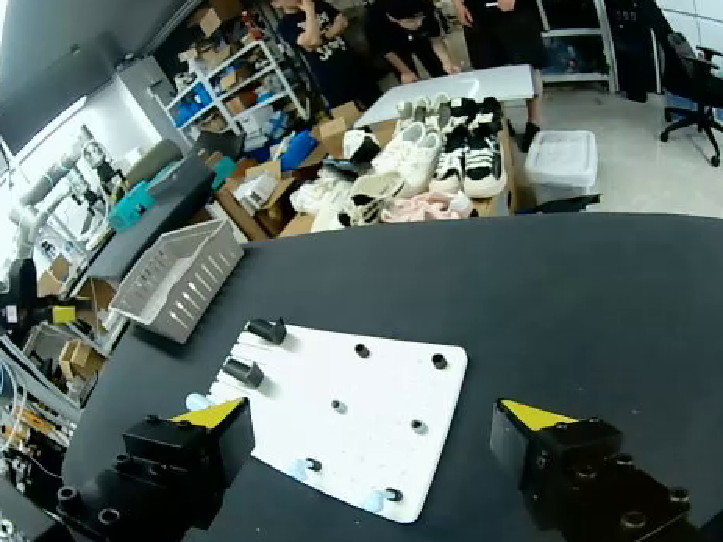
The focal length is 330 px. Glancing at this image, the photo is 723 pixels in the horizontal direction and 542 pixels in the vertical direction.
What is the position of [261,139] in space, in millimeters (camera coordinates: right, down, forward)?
(-1122, -1471, 3366)

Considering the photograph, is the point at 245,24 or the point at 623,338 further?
the point at 245,24

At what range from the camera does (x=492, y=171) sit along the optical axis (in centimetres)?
77.8

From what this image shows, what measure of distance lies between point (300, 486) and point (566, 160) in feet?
4.748

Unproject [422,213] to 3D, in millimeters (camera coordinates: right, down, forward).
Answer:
(135, -129, 717)

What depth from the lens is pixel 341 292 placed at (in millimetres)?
409

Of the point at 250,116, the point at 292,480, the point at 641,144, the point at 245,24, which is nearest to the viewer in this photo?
the point at 292,480

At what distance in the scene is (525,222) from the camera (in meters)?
0.356

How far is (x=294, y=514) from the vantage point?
9.15 inches

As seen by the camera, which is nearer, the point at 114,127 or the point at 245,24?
the point at 245,24

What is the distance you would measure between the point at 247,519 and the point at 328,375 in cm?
17.7

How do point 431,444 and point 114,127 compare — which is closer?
point 431,444

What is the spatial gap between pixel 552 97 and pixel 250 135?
319.8 cm

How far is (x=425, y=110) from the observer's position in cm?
115.6

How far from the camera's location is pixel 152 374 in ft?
1.582

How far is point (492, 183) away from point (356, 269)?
0.528m

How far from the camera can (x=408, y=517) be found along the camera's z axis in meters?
0.194

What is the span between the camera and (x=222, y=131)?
12.786 ft

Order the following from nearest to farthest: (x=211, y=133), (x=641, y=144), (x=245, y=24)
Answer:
(x=641, y=144) → (x=245, y=24) → (x=211, y=133)

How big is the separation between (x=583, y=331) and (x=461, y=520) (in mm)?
187

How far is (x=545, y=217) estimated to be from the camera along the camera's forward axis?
13.64 inches

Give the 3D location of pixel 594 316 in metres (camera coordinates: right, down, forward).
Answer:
(0.208, 0.039, 0.241)

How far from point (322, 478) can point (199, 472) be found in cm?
21.7
